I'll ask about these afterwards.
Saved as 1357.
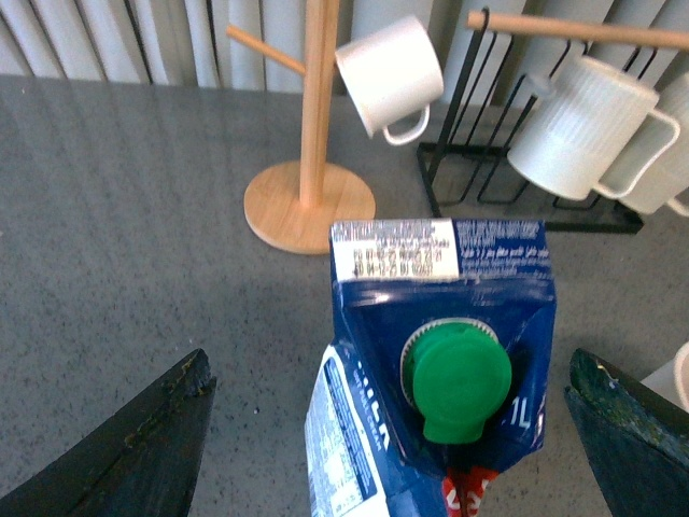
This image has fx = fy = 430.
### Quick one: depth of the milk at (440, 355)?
0.119 m

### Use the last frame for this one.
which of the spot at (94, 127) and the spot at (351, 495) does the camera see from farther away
the spot at (94, 127)

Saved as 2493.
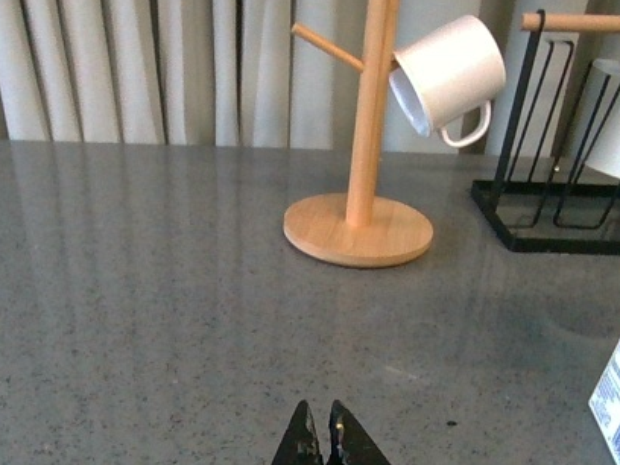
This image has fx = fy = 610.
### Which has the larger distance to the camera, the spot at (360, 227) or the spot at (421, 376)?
the spot at (360, 227)

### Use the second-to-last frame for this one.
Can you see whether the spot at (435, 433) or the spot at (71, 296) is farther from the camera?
the spot at (71, 296)

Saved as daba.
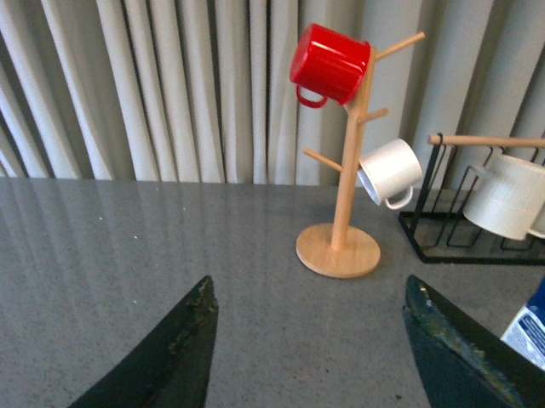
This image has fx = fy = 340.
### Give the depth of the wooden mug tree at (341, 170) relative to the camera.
0.451 m

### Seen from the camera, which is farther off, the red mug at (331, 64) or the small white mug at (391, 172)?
the small white mug

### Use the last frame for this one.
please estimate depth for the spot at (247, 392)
0.327 m

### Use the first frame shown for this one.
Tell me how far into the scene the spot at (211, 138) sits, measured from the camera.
0.492 m

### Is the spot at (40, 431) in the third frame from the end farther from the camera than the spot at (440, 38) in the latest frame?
no

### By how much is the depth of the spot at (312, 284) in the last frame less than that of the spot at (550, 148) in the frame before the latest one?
0.303 m

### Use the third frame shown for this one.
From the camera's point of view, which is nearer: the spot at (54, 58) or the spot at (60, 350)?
the spot at (60, 350)

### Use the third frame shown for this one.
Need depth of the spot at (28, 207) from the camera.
0.615 m

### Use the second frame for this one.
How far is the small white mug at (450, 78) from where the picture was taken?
0.462 m

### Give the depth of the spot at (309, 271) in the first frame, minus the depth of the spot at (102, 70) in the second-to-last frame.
-0.308 m

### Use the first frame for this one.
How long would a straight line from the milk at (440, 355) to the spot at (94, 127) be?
0.507 m

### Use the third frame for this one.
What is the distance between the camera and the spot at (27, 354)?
0.354 m

